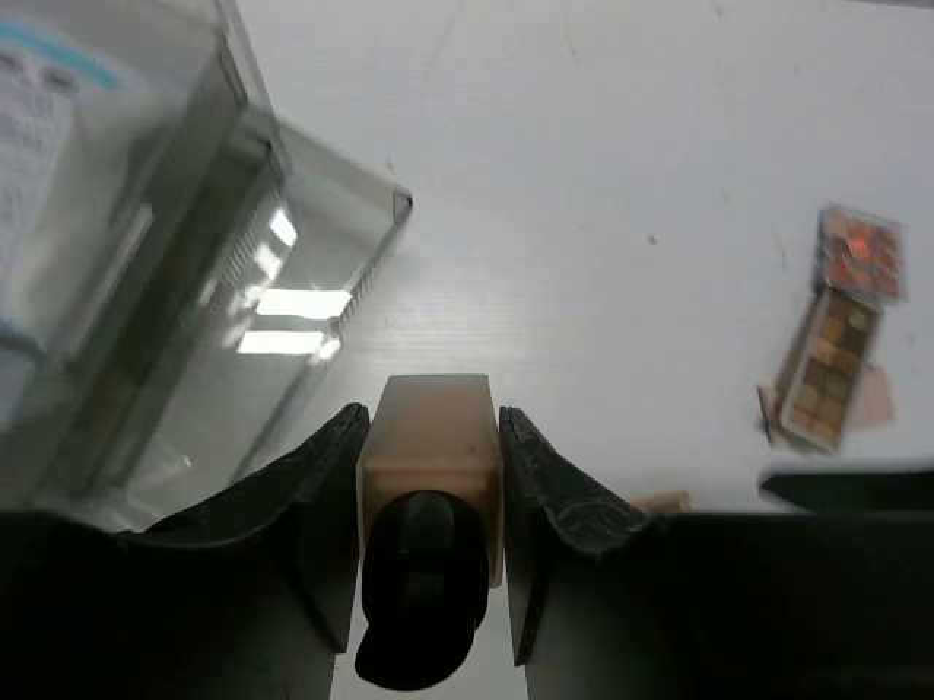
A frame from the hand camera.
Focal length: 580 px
What would you say the width of the colourful glitter eyeshadow palette at (832, 365) is? Answer in a sentence.
The width of the colourful glitter eyeshadow palette at (832, 365) is 4.9 centimeters.
